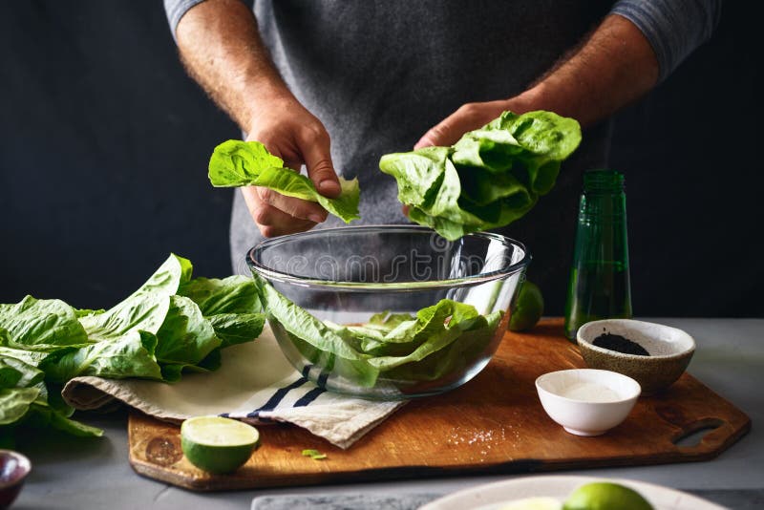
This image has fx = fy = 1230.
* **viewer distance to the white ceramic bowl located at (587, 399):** 102 centimetres
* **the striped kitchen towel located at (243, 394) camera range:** 108 centimetres
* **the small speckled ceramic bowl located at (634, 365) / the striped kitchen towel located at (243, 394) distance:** 34 centimetres
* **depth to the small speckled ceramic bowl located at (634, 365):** 106 centimetres
